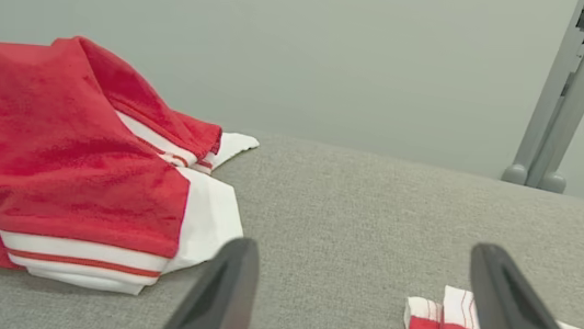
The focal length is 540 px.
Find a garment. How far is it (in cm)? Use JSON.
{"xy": [58, 156], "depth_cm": 26.8}
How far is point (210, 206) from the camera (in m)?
0.323
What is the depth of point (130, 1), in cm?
77.4
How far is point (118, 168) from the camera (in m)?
0.269
